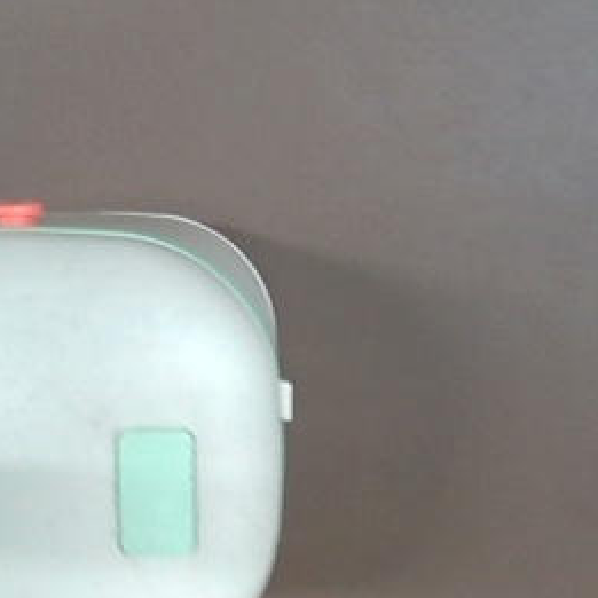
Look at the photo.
Is a finger opening of 50 mm too small for the pale green button?
no
Does the pale green button need moving right or left to be centred horizontally in the frame?
right
